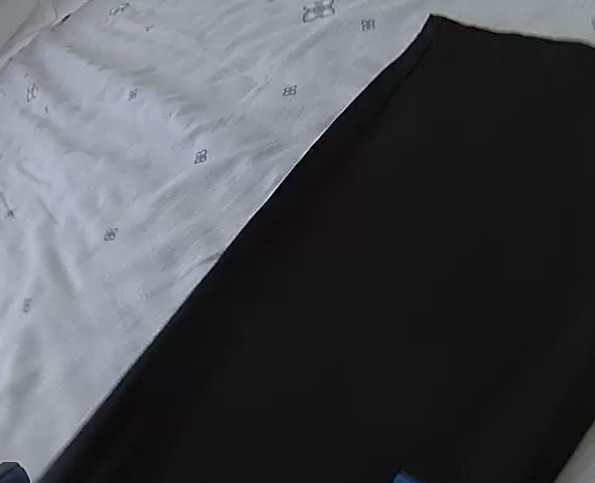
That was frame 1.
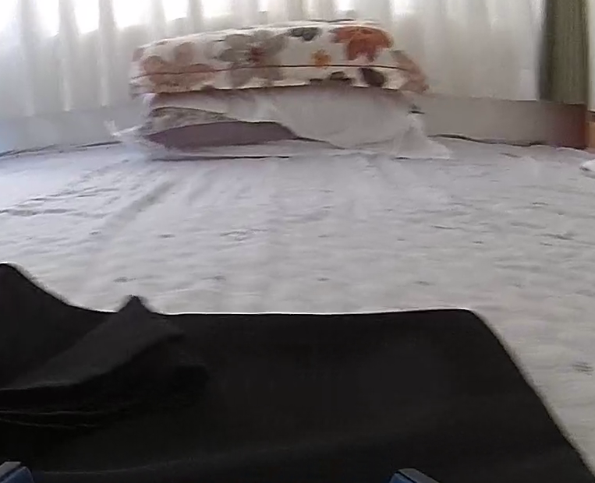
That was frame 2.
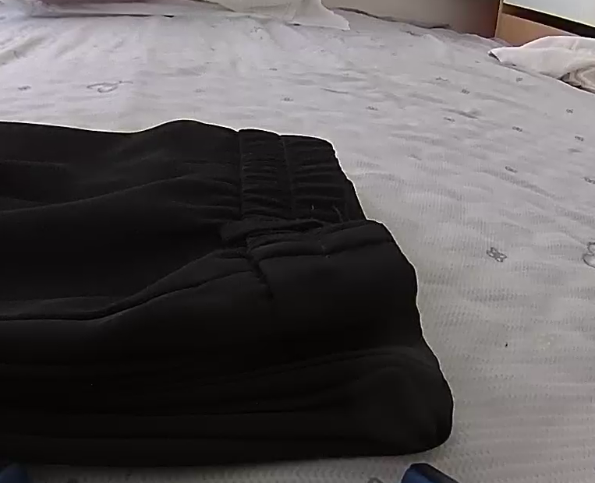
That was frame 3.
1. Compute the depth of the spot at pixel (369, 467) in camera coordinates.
0.155 meters.
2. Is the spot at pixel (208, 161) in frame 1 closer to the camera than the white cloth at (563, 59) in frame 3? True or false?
True.
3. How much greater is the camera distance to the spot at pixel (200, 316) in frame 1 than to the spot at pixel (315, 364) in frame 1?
0.047 meters.
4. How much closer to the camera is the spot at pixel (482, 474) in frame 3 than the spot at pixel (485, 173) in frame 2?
0.998 meters.
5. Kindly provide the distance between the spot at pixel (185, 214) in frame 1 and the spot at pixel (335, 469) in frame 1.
0.205 meters.
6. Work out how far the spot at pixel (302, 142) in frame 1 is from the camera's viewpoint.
0.368 meters.
